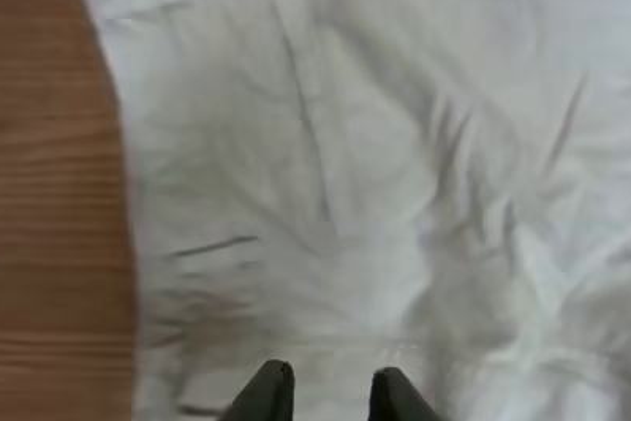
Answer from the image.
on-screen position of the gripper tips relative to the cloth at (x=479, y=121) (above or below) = below
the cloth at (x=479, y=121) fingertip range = 23.0 centimetres
